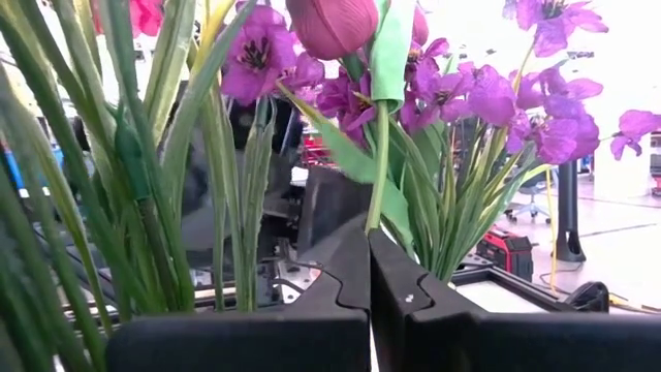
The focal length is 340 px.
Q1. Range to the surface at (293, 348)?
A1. 3.4 centimeters.

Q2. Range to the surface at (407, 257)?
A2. 8.1 centimeters.

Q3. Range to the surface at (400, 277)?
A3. 7.1 centimeters.

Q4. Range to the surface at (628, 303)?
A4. 206.5 centimeters.

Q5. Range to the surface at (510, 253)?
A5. 246.6 centimeters.

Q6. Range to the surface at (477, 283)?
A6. 55.3 centimeters.

